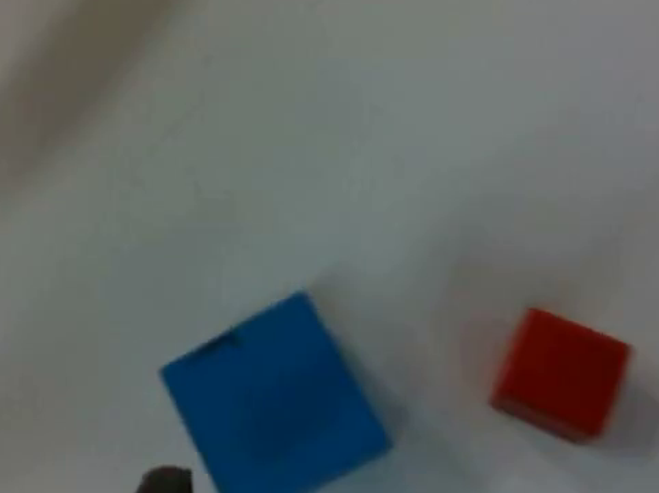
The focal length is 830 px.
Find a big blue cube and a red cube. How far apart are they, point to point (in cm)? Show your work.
Big blue cube: pixel (274, 404), depth ≈ 23.8 cm
Red cube: pixel (559, 372), depth ≈ 23.7 cm
Gap in the image plane ≈ 8.1 cm
Depth gap = 23.8 - 23.7 = 0.1 cm
Straight-line distance = √(gap in the image plane² + depth gap²) = √(8.1² + 0.1²) = 8.1 cm
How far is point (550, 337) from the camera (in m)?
0.24
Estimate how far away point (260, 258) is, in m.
0.30
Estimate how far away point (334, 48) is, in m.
0.31
